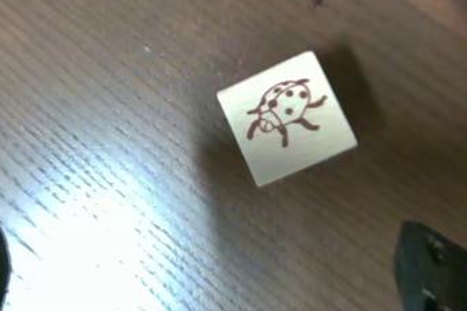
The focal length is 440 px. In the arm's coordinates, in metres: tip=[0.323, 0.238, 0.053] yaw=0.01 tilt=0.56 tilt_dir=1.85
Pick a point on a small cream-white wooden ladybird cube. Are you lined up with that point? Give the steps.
Small cream-white wooden ladybird cube: pixel (281, 107)
Going straight down, the gripper lands at: (222, 218)
Gap right in the picture ≈ 0.020 m
Gap up in the picture ≈ 0.037 m
Picture right, in the arm's axes = (cos(yaw), sin(yaw)) = (cos(0.01), sin(0.01)) = (1.000, 0.010)
Picture up, in the arm's axes = (-sin(yaw), cos(yaw)) = (-0.010, 1.000)
Move = gap right · picture right + gap up · picture up = 0.020 · (1.000, 0.010) + 0.037 · (-0.010, 1.000) = (0.020, 0.037) m
Goal = tip + move = (0.323, 0.238) + (0.020, 0.037) = (0.343, 0.275) m
Distance to move = √(0.020² + 0.037²) = 0.042 m
Lined up (within 0.02 m)? 0.042 ≥ 0.02, so no
